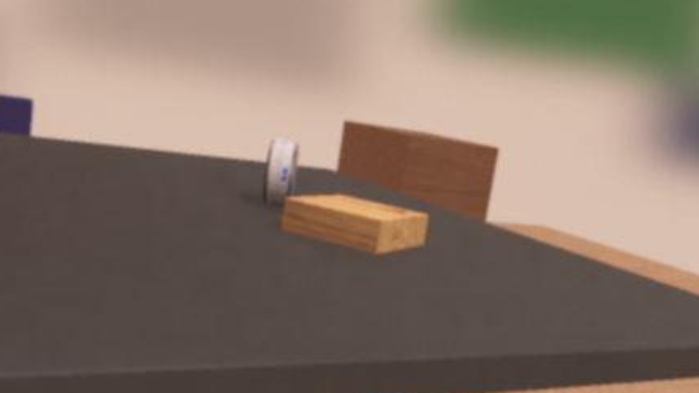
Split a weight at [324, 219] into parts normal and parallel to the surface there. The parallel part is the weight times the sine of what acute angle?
Around 90 deg.
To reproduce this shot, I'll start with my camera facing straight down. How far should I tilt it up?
Around 83 deg.
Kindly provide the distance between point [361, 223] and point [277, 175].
Around 8.5 inches.
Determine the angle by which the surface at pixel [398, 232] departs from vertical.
Around 0 deg.
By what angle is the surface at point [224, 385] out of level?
Around 90 deg.
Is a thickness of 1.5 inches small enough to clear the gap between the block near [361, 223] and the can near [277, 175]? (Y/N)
Y.
